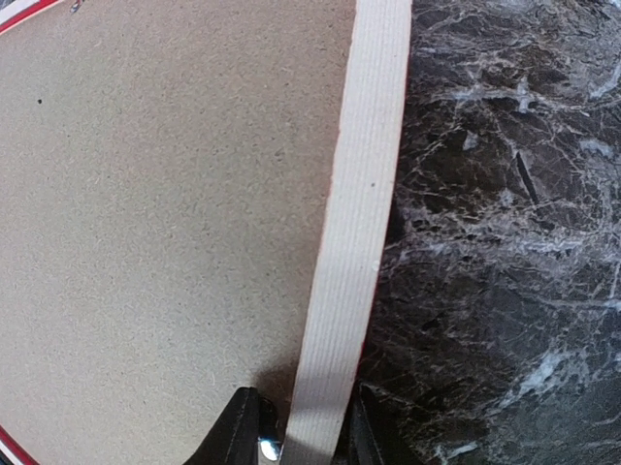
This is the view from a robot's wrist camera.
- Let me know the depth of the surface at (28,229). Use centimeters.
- 12.3 centimetres or so.
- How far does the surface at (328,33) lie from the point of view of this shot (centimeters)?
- The camera is 9.5 centimetres from the surface at (328,33).
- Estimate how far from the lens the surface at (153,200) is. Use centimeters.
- Maybe 10.6 centimetres.
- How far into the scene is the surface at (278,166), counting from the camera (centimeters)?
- Around 9.8 centimetres.
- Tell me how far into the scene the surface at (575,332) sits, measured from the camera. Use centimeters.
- 8.1 centimetres or so.
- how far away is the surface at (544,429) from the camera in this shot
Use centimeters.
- 8.3 centimetres or so.
